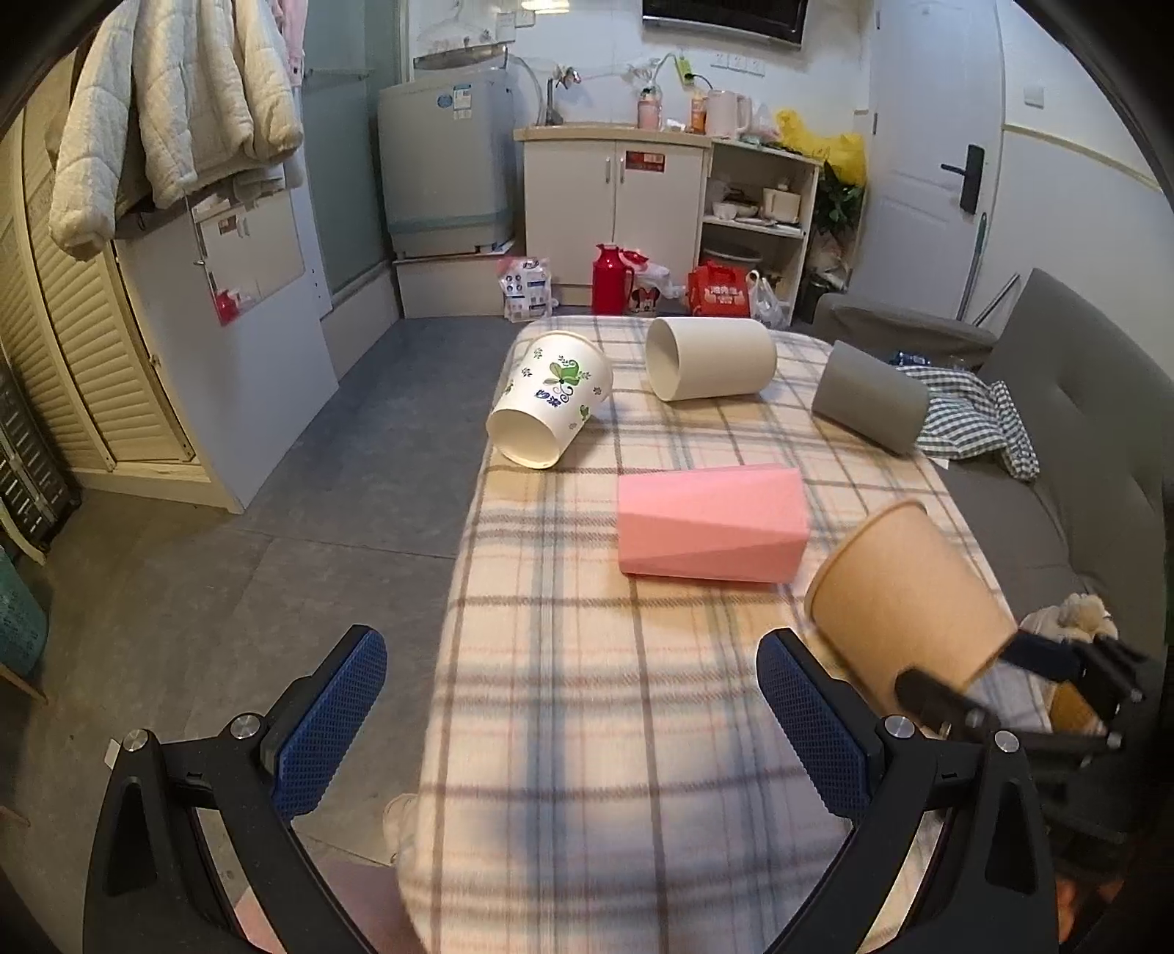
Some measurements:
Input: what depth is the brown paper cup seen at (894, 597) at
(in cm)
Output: 15.3 cm
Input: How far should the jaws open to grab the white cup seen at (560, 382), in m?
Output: 0.059 m
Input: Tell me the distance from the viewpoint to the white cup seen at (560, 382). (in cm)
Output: 29.0 cm
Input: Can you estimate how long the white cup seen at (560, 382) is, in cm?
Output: 10.2 cm
